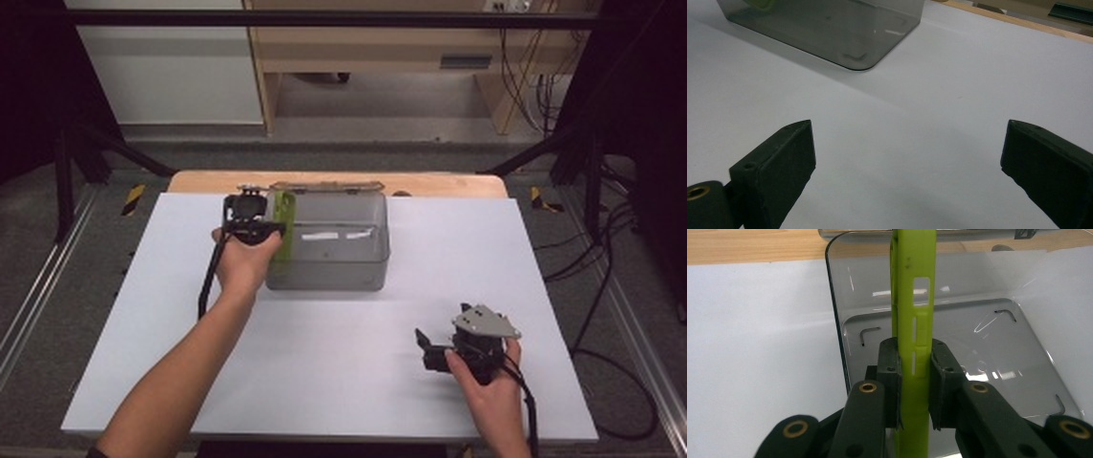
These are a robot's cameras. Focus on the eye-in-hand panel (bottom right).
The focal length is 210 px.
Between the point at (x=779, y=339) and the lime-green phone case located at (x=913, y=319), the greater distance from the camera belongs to the point at (x=779, y=339).
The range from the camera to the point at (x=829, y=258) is 12.7 centimetres.
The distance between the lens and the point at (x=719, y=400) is 17.0 centimetres.
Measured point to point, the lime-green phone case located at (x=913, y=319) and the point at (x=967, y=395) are 3.6 centimetres apart.
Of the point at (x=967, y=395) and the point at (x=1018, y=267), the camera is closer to the point at (x=967, y=395).
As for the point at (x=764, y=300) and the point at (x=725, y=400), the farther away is the point at (x=764, y=300).
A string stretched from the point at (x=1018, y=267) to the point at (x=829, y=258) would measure 28.4 centimetres.
